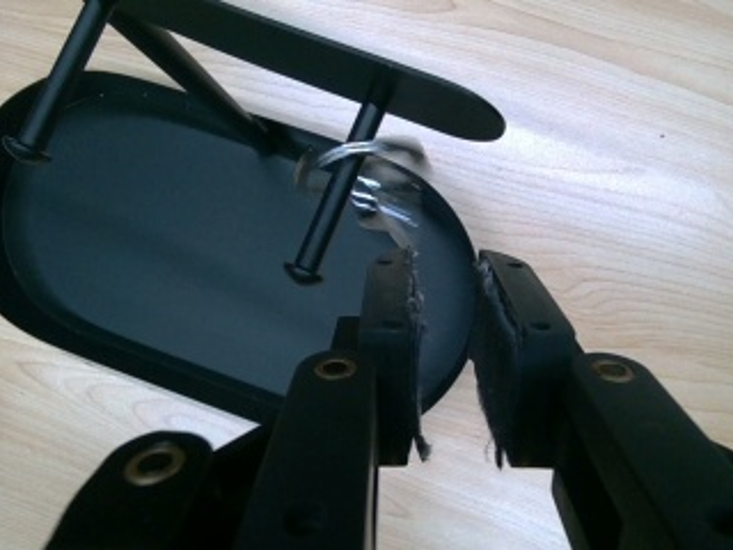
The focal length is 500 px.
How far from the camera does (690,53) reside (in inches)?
10.82

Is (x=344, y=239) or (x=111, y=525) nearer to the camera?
(x=111, y=525)

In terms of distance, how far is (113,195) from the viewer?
311mm

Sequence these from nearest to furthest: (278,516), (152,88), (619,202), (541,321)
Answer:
1. (278,516)
2. (541,321)
3. (619,202)
4. (152,88)

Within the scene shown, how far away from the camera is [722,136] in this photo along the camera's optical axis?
271 mm

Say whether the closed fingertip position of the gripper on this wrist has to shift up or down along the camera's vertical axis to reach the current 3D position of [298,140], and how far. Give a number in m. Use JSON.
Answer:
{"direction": "up", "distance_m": 0.083}

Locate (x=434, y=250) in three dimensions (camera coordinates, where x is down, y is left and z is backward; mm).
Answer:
(-14, -40, -287)

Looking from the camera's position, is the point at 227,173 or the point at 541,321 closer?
the point at 541,321

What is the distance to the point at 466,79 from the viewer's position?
11.45 inches

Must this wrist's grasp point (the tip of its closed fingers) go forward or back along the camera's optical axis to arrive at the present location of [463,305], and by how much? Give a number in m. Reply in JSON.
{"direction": "forward", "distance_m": 0.171}

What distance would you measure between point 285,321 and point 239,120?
11.5 cm

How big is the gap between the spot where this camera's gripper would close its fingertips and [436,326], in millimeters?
176

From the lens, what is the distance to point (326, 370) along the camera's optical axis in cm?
7.6

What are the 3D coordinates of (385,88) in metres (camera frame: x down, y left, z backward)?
(-0.036, -0.004, -0.097)

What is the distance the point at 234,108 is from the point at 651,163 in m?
0.230

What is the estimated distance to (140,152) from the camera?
0.309 m

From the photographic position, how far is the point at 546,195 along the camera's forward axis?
282 millimetres

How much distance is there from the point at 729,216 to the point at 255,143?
273 millimetres

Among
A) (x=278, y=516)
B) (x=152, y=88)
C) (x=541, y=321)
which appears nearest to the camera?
(x=278, y=516)

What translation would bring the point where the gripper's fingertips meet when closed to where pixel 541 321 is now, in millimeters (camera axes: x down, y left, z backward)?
(1, -10, 36)

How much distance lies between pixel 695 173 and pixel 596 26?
0.104 meters

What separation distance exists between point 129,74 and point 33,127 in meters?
0.235

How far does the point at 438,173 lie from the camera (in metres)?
0.290

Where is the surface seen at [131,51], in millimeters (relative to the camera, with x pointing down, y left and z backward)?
(-137, 143, -316)

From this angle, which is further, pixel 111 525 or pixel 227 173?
pixel 227 173

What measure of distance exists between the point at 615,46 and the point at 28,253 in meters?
0.372

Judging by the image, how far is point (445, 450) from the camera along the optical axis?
282mm
